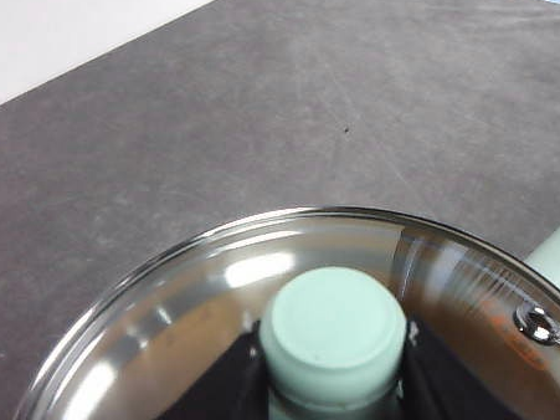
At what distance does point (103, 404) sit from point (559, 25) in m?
0.642

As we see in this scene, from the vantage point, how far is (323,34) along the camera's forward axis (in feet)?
2.064

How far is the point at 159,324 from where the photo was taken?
6.95 inches

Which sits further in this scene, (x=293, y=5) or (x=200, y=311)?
(x=293, y=5)

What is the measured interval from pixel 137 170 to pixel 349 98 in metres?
0.204

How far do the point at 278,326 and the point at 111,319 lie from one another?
86 mm

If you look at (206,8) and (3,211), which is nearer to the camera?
(3,211)

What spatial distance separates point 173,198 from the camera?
1.426ft

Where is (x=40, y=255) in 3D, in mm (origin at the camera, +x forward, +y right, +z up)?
(398, -160, -30)

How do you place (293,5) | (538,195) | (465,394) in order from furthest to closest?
1. (293,5)
2. (538,195)
3. (465,394)

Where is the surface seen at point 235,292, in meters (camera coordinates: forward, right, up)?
(0.184, -0.014, -0.027)

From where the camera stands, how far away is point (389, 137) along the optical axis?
479 mm

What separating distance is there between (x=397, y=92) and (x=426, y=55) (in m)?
0.084

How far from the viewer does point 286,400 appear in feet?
0.335

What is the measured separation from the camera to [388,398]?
0.103m

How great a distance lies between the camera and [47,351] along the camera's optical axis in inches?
13.39

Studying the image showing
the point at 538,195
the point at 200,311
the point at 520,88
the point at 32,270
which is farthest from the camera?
the point at 520,88

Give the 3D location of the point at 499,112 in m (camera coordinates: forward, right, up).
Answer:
(0.497, 0.200, 0.089)

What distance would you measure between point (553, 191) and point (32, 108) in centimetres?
45.7

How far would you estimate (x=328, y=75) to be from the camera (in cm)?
56.2

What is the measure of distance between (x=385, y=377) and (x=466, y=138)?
408 millimetres

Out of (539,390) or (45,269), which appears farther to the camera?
(45,269)

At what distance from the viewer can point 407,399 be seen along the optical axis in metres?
0.101
